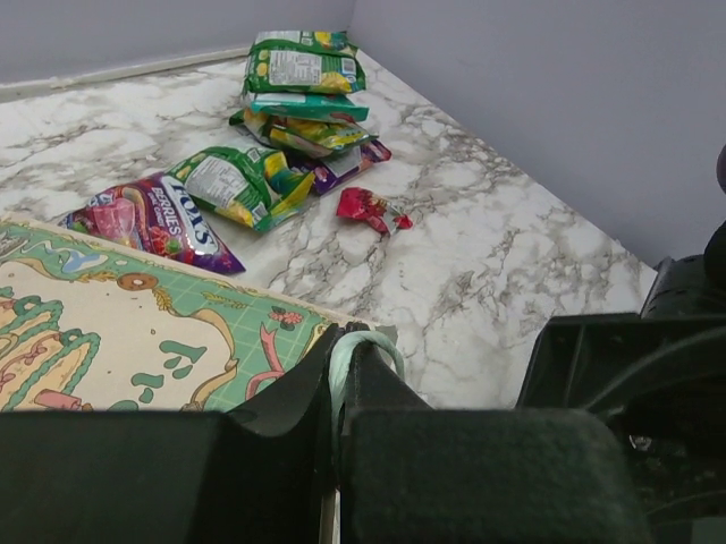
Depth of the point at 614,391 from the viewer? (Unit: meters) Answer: 0.205
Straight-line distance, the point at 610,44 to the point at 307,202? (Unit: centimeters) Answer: 50.5
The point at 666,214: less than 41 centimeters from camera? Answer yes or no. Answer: No
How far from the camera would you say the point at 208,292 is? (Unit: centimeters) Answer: 25.1
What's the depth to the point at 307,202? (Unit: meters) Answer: 0.548
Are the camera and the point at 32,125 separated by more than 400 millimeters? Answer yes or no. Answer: Yes
